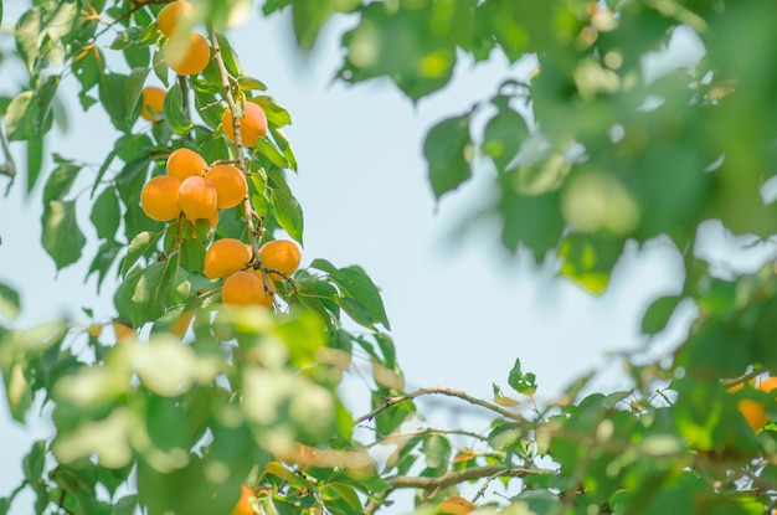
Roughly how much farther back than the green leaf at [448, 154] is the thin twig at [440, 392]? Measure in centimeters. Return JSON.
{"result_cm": 40}

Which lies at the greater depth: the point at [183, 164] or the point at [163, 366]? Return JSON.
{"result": "point at [183, 164]"}

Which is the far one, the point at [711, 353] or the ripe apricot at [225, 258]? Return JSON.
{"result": "ripe apricot at [225, 258]"}

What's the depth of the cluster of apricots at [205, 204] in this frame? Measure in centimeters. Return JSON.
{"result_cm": 171}

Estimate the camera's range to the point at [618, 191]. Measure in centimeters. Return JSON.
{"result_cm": 108}

